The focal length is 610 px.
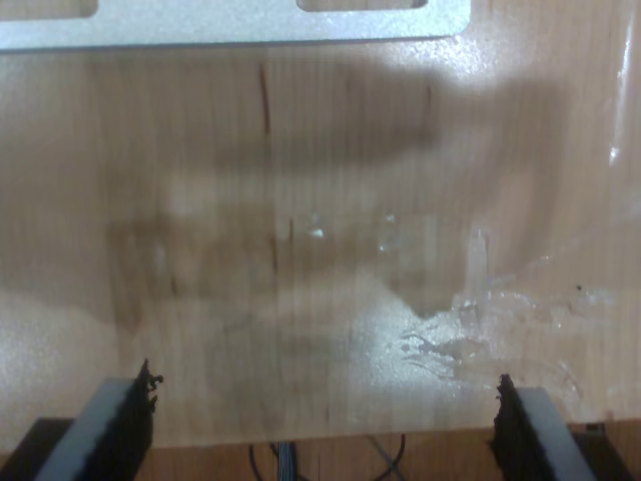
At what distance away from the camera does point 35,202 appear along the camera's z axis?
0.554 feet

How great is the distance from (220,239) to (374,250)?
45mm

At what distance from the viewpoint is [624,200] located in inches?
7.20

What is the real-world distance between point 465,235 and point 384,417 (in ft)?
0.211

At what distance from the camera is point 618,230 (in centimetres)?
18.5

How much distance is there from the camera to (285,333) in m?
0.185

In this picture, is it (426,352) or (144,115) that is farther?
(426,352)

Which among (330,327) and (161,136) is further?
(330,327)

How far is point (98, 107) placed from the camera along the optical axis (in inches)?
6.40

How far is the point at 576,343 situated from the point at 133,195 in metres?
0.142

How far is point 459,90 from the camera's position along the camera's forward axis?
0.557 feet

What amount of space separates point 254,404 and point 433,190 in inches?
3.39

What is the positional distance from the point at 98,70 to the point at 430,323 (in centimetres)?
11.9

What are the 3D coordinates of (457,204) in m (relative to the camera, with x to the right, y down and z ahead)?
(0.038, -0.010, 0.179)

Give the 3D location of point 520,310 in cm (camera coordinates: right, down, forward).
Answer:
(6.0, 2.2, 19.0)

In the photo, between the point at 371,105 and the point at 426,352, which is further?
the point at 426,352

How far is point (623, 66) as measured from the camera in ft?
0.562

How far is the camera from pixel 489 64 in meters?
0.168

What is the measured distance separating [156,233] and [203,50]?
52 mm

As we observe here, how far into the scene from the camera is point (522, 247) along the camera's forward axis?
184mm

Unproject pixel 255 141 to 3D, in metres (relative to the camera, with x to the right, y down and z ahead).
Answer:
(-0.020, -0.027, 0.169)
